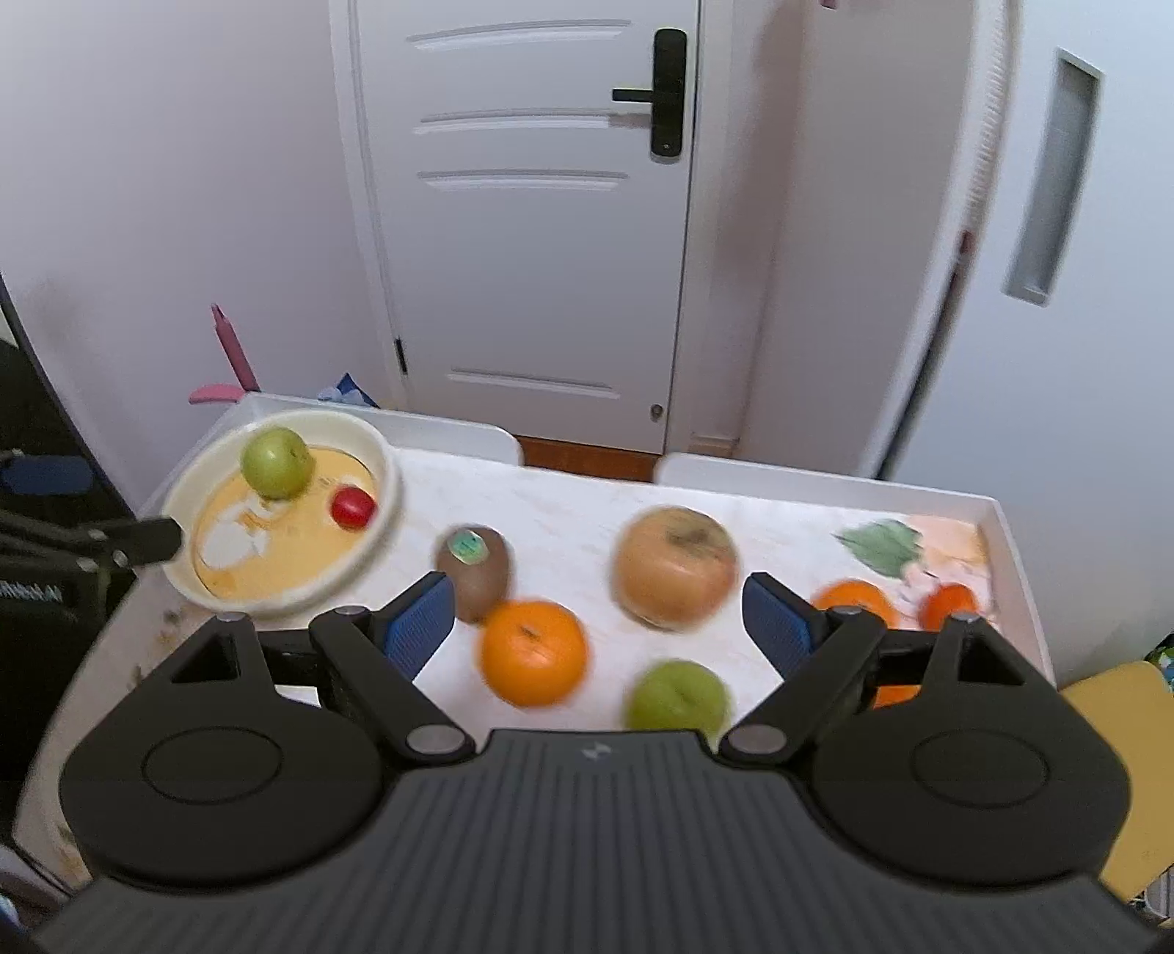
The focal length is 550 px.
<question>If a sideways scanning beam hits the brownish round fruit at pixel x=676, y=566 after the small red fruit at pixel x=353, y=507, is it travelling toward the right or left?</question>
<answer>right</answer>
<question>Which direction would be a mistaken instruction for sliding from the brownish round fruit at pixel x=676, y=566 over to the kiwi in this image, left or right?</question>
<answer>right</answer>
